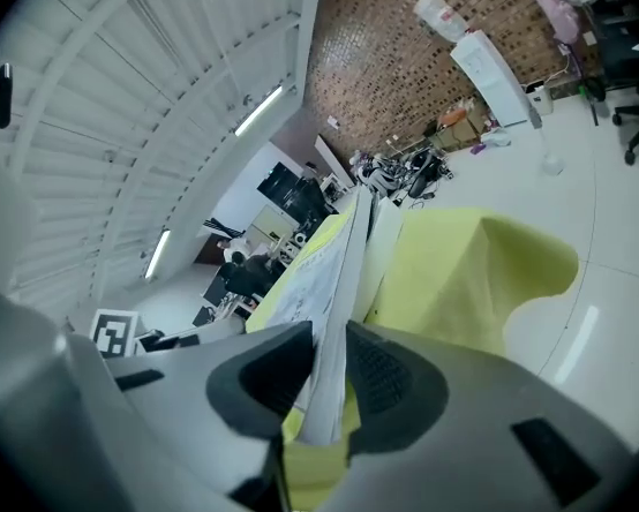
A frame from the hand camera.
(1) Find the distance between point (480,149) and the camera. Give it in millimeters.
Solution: 1130mm
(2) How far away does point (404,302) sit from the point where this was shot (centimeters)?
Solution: 14.6cm
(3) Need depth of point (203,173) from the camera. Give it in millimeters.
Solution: 3097mm
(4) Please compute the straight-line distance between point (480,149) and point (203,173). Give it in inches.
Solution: 179.0in
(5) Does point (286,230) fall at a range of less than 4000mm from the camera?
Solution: no
